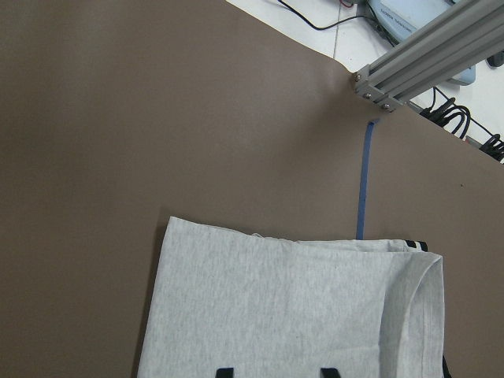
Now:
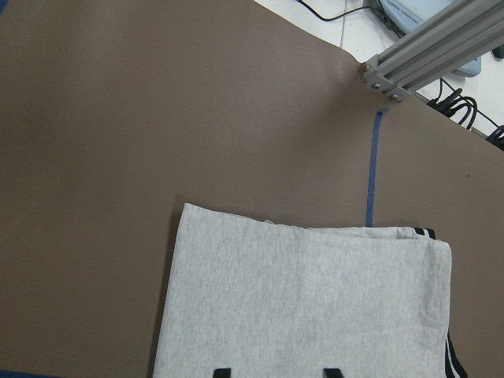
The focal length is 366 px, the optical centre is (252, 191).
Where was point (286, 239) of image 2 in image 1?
[274, 252]
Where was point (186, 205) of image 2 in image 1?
[171, 218]
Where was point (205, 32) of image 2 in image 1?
[193, 42]
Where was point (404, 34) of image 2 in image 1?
[397, 43]
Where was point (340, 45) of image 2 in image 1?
[333, 54]
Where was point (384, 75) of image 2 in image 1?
[375, 86]
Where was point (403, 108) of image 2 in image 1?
[395, 118]
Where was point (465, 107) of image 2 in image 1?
[459, 116]
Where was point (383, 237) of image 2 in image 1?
[373, 250]
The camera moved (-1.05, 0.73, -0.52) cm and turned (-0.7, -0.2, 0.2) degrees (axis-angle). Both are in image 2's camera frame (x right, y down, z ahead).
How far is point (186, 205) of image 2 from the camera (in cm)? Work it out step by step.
In image 1: (171, 218)
Lens distortion: small
With the camera's turn undone = (171, 218) rotated by (0.7, 0.2, -0.2) degrees = (172, 214)
Shift in x = 172 − 186 = -14 px
Pixels from centre = 172 − 252 = -80 px
Depth = (focal length × move right − pixels from centre × move ahead) ÷ shift = (366 × (-1.05) − (-80) × (-0.52)) ÷ (-14) = (-384.3 − 41.6) ÷ (-14) = -425.9 ÷ (-14) = 30.4 cm
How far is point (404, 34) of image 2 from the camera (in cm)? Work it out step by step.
In image 1: (397, 43)
Lens distortion: small
With the camera's turn undone = (397, 43) rotated by (0.7, 0.2, -0.2) degrees = (399, 37)
Shift in x = 399 − 404 = -5 px, too small to triangulate
Depth by eye ≈ 69.5 cm
